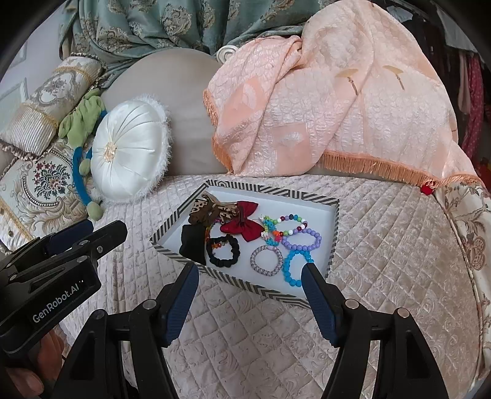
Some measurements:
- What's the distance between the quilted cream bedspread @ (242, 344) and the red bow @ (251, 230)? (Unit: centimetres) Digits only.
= 20.7
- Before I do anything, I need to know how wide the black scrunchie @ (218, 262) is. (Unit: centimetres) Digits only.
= 5.8
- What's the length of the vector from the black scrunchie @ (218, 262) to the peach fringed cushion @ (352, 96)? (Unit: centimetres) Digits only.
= 48.4
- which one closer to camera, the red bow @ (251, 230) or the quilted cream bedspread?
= quilted cream bedspread
